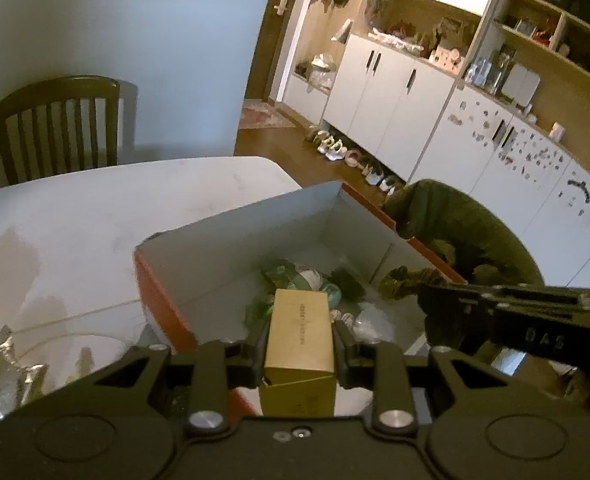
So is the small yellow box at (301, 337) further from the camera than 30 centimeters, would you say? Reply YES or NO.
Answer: NO
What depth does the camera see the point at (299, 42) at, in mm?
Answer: 2624 millimeters
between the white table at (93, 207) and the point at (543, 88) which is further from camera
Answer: The point at (543, 88)
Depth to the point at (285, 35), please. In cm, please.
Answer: 264.0 centimeters
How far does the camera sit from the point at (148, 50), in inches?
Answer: 35.9 inches
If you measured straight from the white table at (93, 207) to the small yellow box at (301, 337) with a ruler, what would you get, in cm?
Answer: 42.7 centimeters
